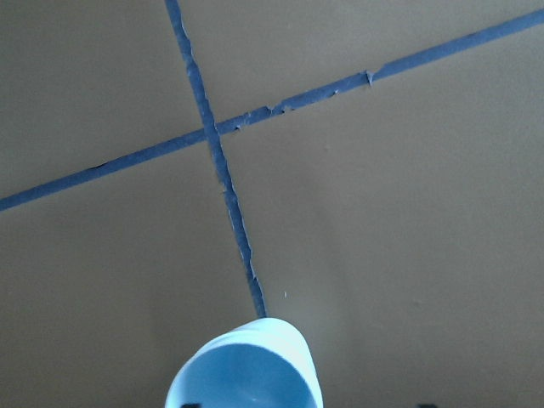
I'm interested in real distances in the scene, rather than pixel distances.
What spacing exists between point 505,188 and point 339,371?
174 mm

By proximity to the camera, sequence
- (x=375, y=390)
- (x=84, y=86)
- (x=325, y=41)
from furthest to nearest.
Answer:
1. (x=84, y=86)
2. (x=325, y=41)
3. (x=375, y=390)

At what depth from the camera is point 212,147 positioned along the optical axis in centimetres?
30.5

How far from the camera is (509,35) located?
11.09 inches

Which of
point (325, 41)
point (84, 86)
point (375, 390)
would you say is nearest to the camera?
point (375, 390)

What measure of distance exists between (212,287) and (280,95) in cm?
15.5

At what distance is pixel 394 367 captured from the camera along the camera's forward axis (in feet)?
0.908

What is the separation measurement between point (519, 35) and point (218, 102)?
225 mm

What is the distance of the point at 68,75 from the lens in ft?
1.062

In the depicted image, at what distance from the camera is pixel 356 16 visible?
297mm

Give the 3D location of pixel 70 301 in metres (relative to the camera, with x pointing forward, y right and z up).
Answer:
(0.311, -0.160, -0.078)

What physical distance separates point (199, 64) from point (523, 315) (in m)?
0.299

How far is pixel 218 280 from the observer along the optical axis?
29.7cm

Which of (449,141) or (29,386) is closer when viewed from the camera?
(449,141)

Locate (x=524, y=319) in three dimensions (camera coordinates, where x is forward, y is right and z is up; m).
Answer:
(0.268, 0.172, -0.080)

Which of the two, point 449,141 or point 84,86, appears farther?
point 84,86

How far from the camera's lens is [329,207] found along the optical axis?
0.290m

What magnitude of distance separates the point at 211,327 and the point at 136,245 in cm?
8.6

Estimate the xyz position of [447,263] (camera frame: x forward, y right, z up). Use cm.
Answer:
(27.7, 12.3, -4.3)

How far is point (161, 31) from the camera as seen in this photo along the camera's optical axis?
12.45 inches

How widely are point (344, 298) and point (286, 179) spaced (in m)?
0.097

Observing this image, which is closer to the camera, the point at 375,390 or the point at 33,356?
the point at 375,390

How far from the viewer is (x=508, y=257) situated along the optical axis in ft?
0.893
